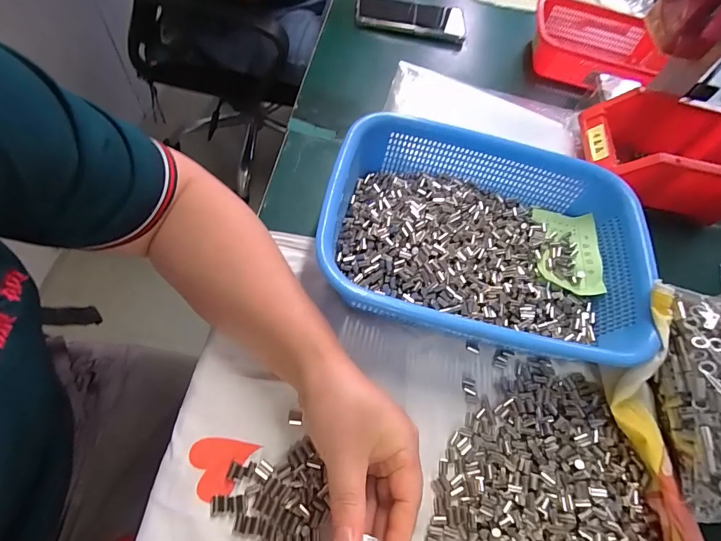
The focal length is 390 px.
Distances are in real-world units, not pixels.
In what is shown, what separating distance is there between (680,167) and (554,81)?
0.845 feet

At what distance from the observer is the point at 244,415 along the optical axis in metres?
0.299

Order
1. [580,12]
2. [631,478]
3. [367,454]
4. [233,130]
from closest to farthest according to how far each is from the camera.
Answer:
1. [367,454]
2. [631,478]
3. [580,12]
4. [233,130]

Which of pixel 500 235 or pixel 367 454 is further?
pixel 500 235

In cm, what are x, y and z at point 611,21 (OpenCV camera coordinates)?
(41.4, -41.1, 64.0)

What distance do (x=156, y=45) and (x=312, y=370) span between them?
1001 millimetres

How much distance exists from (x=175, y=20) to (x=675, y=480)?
1.091 meters

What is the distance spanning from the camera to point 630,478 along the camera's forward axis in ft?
0.977

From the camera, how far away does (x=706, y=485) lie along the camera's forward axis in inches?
9.91

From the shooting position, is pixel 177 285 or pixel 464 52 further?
pixel 464 52

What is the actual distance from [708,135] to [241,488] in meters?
0.638

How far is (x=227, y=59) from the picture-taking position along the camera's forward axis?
895mm

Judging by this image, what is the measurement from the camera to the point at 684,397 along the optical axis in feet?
0.952

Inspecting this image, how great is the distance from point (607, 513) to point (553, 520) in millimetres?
39

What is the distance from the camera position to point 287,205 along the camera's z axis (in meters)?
0.394

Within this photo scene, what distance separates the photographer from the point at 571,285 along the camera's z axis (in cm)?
37.6

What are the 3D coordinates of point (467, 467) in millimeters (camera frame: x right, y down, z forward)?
(83, 154, 303)

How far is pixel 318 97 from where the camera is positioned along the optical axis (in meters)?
0.488

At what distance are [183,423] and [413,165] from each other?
1.049 feet

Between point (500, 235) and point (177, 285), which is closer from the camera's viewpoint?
point (177, 285)

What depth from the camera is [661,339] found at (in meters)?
0.302

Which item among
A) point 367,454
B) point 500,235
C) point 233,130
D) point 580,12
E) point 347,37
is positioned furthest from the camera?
point 233,130

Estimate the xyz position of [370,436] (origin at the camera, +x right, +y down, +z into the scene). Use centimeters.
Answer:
(0.6, 10.3, 24.0)
